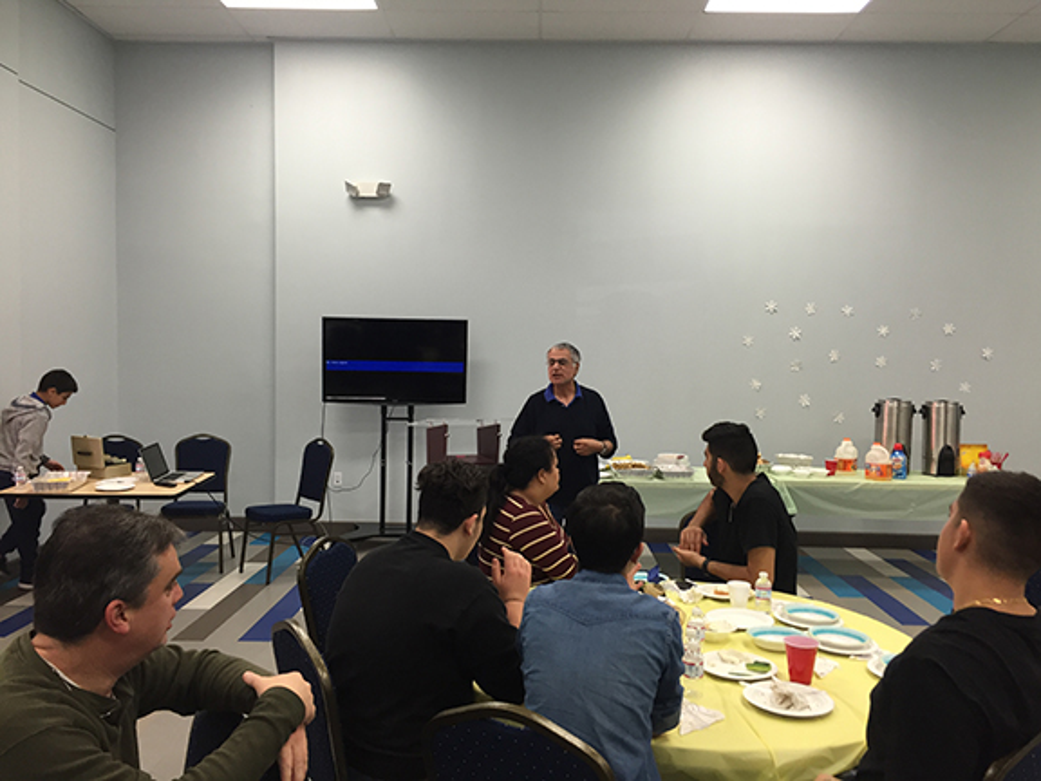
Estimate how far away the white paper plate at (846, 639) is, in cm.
227.8
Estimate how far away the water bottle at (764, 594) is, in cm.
259.2
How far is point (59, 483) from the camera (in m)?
4.809
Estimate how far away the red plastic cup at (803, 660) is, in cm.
199.2
